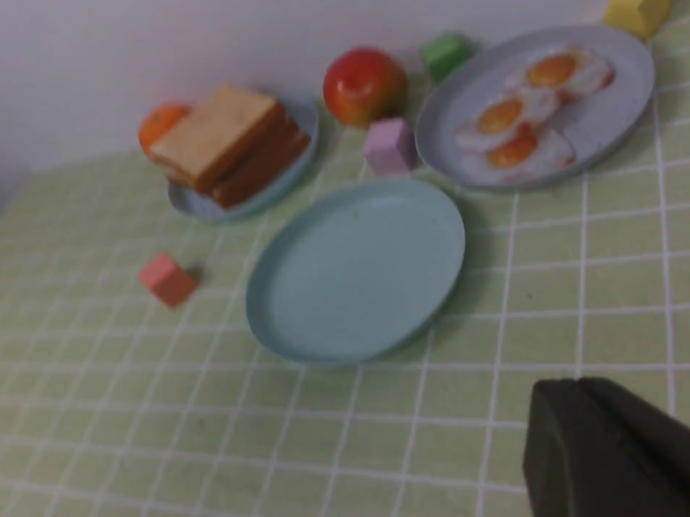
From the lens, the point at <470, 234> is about 0.502 m away.
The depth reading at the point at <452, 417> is 0.415 m.
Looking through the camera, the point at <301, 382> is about 0.486 m away.
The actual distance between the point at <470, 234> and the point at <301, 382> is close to 0.170 m.
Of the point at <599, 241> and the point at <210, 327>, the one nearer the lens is the point at <599, 241>.
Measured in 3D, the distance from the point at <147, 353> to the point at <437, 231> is 0.284 m.
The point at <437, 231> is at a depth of 0.515 m.
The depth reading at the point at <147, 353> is 0.589 m.
